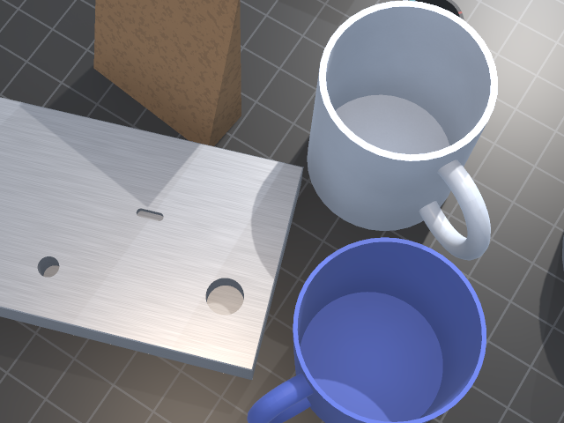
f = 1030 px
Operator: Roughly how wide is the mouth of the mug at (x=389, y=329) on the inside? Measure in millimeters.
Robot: approx. 76 mm
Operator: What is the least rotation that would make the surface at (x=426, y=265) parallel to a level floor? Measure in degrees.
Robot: approx. 87 deg
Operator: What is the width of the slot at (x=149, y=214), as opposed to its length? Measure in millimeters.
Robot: approx. 4 mm
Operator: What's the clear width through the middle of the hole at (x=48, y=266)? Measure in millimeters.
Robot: approx. 10 mm
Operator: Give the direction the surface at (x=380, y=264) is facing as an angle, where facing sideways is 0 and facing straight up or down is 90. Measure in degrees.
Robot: approx. 3 deg
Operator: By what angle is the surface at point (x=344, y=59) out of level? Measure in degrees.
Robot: approx. 90 deg
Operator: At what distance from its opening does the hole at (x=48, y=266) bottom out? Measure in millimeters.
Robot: approx. 15 mm
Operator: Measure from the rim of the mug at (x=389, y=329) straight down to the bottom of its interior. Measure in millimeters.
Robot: approx. 69 mm
